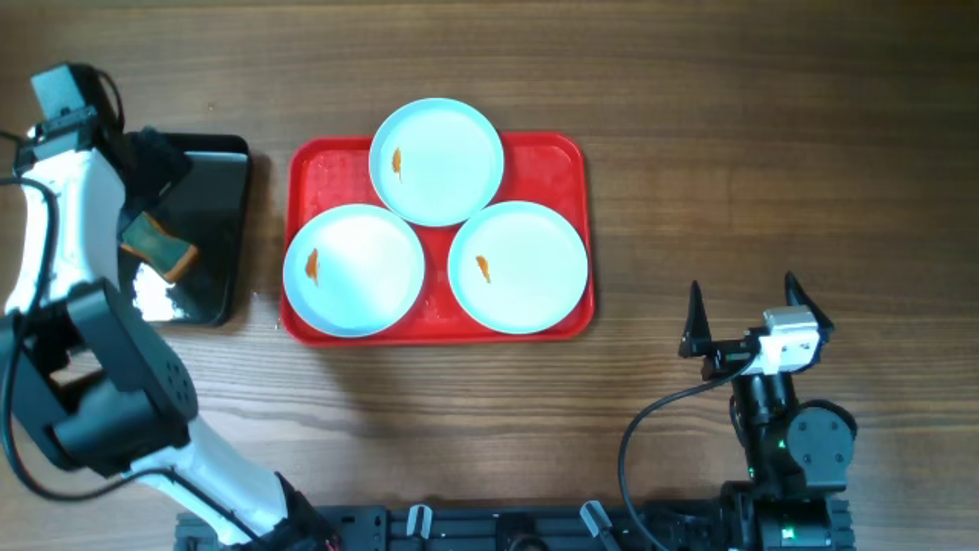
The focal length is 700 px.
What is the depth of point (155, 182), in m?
0.772
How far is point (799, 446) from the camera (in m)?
0.586
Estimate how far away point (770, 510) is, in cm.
64.2
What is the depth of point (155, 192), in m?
0.772
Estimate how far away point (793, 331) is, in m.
0.743
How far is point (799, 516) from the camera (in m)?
0.637
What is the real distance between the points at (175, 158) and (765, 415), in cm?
69.1
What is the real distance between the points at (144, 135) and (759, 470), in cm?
74.7
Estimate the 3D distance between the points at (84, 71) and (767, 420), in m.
0.735
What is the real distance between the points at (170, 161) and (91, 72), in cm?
13.0
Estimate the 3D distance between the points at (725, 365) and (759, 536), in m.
0.158
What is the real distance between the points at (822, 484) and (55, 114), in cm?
74.7
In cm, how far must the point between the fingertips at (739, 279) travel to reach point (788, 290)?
5.2
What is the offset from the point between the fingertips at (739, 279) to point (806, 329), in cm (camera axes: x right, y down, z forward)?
5.5, 5.1, -3.8
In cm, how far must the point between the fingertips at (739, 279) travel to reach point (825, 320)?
9.4
